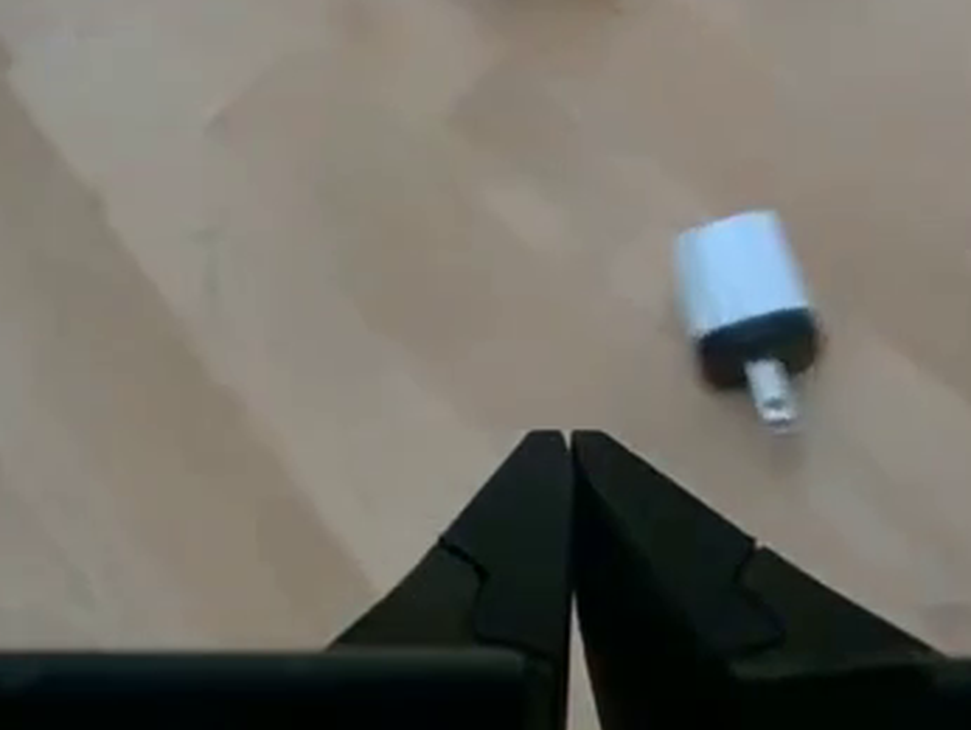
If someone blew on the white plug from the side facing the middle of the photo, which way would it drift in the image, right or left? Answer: right
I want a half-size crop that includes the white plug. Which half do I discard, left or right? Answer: left
